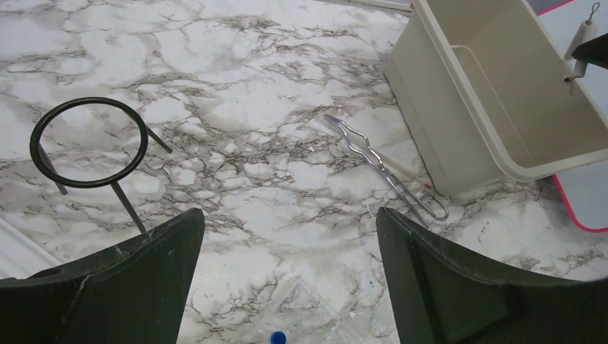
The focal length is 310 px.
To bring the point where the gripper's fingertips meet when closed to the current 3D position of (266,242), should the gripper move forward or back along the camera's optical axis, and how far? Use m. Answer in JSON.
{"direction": "forward", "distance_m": 0.228}

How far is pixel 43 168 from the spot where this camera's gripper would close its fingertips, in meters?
0.207

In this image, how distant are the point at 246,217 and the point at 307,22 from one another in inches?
14.22

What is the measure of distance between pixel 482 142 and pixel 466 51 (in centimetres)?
29.1

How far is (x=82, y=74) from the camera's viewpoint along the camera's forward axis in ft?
1.294

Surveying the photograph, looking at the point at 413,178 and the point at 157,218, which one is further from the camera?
the point at 413,178

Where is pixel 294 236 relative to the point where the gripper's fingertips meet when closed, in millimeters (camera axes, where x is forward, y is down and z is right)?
(240, 57, -8)

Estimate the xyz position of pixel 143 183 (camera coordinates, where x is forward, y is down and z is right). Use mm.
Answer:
(365, 9, -193)

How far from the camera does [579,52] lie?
333 mm

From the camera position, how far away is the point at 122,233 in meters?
0.339

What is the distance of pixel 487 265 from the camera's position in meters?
0.080

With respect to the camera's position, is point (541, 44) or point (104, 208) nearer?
point (104, 208)

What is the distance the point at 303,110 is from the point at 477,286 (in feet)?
1.376

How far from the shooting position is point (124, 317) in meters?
0.081

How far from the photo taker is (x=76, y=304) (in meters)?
0.063

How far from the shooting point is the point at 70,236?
1.066 ft

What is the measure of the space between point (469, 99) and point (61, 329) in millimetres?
399

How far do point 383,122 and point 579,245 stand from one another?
0.389m

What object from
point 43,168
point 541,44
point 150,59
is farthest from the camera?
point 541,44

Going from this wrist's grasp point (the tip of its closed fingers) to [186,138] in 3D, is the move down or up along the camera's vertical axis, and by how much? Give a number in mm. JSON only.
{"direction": "up", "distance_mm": 67}

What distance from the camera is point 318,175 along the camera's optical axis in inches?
16.93

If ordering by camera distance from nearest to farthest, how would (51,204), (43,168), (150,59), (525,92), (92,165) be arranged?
(43,168) < (51,204) < (92,165) < (150,59) < (525,92)

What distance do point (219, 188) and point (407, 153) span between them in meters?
0.289

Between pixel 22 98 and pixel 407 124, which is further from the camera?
pixel 407 124

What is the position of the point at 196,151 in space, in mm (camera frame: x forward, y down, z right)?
(397, -31, -141)

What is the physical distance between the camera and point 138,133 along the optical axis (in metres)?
0.386

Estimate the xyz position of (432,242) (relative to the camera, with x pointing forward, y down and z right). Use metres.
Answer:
(0.099, 0.021, 0.040)
